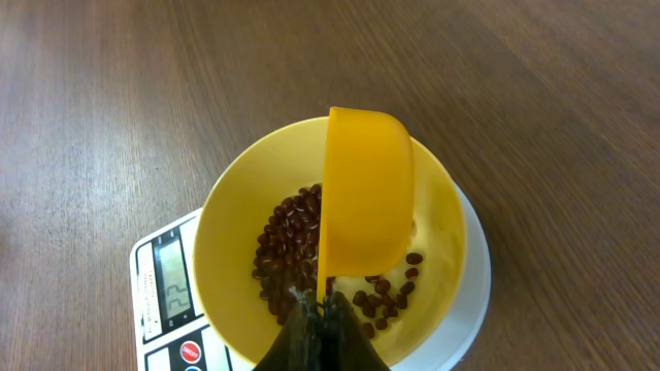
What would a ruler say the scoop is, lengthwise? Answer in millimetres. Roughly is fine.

57

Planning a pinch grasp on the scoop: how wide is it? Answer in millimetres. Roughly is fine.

29

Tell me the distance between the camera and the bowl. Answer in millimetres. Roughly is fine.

182

